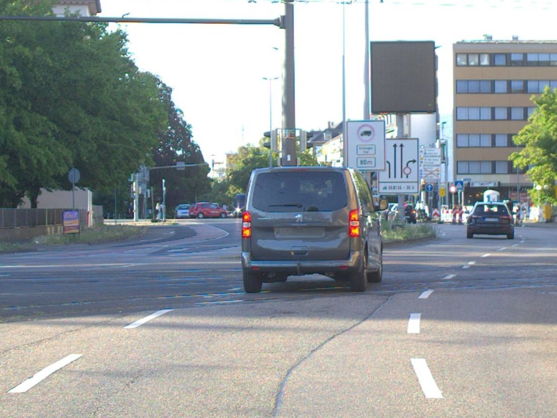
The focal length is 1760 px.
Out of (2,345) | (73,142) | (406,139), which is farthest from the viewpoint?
(73,142)

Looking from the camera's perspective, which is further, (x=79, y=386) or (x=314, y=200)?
(x=314, y=200)

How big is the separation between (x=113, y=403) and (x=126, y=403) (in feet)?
0.30

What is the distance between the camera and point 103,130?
76.1 m

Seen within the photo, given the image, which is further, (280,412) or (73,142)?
(73,142)

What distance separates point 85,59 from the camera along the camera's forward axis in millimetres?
74515

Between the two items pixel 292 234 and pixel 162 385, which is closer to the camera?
pixel 162 385

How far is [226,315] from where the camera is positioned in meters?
20.3

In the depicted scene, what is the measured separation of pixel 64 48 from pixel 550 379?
60246 mm

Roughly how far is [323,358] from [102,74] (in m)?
58.3

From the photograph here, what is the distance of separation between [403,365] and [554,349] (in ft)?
7.51

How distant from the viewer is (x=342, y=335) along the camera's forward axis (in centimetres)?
1793

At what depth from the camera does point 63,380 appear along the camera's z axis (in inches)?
532

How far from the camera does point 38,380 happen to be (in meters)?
13.4

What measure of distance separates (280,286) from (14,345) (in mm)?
10230

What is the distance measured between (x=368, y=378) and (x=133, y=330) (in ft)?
15.2

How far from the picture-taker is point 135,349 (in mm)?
16128

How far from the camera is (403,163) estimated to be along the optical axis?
63.0m

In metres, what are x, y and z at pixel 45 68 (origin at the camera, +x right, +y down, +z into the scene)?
(-9.62, -5.76, 72.83)

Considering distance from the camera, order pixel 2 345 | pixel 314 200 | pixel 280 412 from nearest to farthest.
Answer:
1. pixel 280 412
2. pixel 2 345
3. pixel 314 200

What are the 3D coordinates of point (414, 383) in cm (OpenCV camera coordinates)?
(104, 134, 1352)

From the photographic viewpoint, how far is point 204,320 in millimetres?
19606

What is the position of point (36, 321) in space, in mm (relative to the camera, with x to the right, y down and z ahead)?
(-2640, 1221, 19136)
